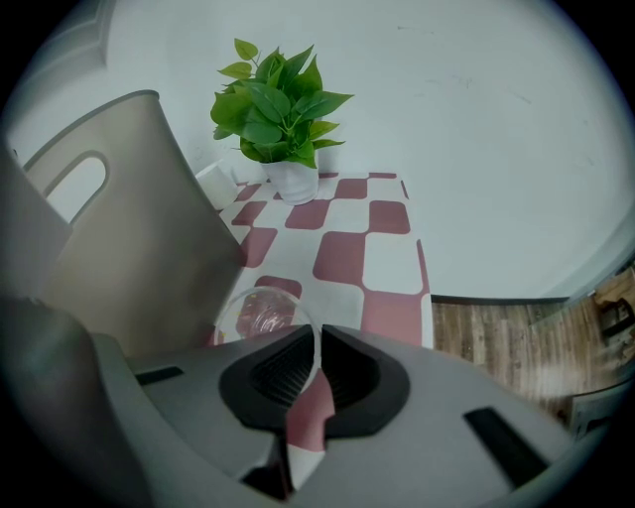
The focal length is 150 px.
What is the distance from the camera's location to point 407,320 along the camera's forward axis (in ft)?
0.45

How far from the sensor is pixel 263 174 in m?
0.41

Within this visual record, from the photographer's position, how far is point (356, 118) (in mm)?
245

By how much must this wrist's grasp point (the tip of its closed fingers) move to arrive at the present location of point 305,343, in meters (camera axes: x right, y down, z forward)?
(-0.001, 0.009, -0.017)

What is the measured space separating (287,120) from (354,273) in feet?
0.78

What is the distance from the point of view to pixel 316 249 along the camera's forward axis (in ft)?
0.72

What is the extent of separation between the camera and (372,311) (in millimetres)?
153

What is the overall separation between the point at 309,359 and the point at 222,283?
6.16 inches

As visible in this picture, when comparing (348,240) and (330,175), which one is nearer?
(348,240)

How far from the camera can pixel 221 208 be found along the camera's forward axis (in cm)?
35.3

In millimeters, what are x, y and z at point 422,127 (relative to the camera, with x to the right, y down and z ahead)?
(214, -252, 216)

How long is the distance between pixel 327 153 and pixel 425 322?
0.38 metres

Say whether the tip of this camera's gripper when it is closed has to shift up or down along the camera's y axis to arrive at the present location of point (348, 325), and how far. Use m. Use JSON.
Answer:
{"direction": "down", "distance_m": 0.027}

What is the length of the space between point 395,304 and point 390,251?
73mm

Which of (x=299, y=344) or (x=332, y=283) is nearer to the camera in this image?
(x=299, y=344)

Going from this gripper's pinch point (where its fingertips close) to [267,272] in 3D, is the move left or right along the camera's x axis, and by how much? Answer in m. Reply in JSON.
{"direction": "left", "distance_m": 0.065}

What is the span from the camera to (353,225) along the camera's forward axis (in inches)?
9.23

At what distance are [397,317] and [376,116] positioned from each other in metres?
0.36

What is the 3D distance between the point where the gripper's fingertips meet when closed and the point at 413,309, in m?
0.12

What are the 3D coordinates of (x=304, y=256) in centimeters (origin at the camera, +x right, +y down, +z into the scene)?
(-1.9, 0.8, 21.4)

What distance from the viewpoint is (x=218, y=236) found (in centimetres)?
17.3

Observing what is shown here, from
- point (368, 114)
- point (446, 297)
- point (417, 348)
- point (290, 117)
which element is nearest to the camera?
point (417, 348)

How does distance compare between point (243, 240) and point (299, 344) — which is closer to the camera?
point (299, 344)

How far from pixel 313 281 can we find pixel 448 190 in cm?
40.6

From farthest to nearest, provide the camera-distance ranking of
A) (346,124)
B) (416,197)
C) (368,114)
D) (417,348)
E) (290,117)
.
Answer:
(416,197) > (346,124) > (368,114) > (290,117) > (417,348)

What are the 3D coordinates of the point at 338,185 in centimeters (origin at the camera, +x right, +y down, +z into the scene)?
(4.8, -14.8, 31.8)

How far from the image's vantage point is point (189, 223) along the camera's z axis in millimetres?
132
